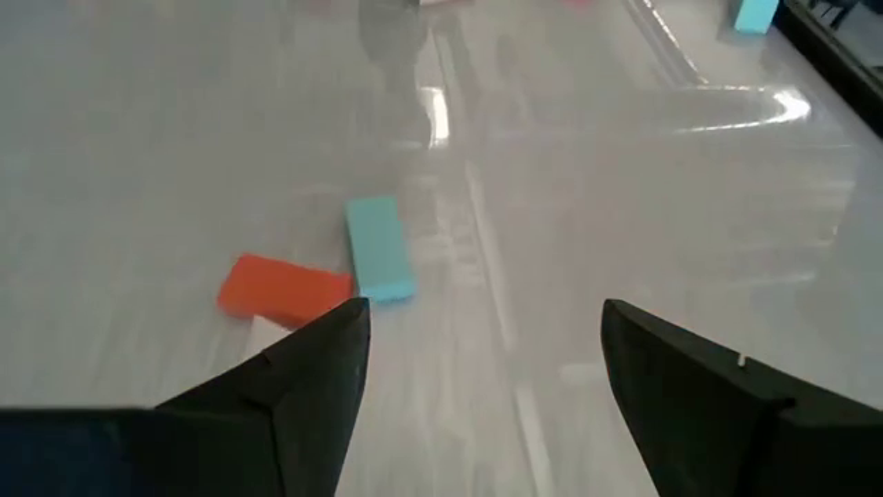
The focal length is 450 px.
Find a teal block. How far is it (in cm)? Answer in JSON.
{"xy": [384, 275], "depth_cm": 23.8}
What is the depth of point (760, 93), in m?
0.371
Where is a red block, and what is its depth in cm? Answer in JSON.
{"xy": [286, 291], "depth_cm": 22.9}
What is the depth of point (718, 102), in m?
0.361
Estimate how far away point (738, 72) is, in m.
0.386
